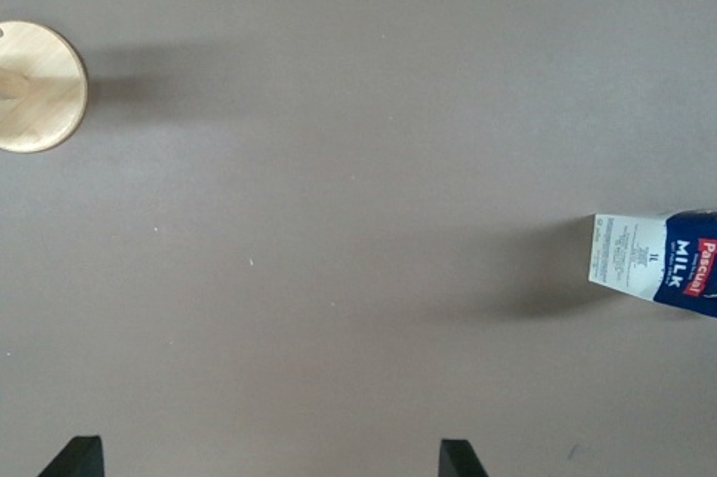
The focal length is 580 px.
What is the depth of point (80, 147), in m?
0.576
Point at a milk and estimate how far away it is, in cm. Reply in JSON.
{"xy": [685, 267], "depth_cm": 45.7}
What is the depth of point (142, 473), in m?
0.621
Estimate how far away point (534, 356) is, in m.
0.606
